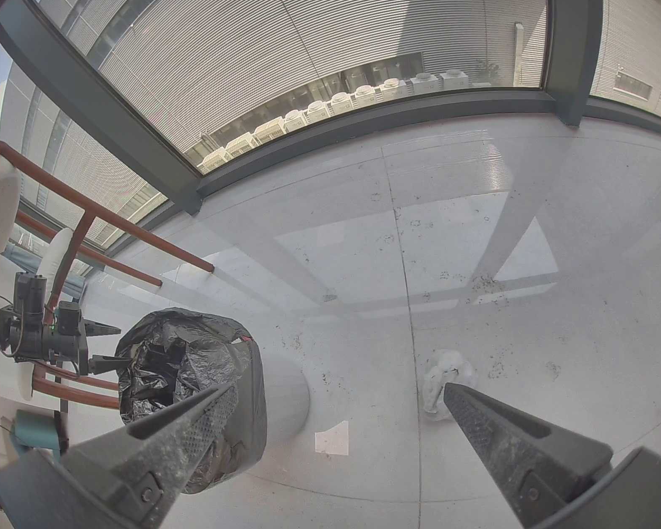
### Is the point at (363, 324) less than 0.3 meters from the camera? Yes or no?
No

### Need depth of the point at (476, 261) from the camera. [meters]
0.37

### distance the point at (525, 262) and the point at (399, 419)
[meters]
0.38

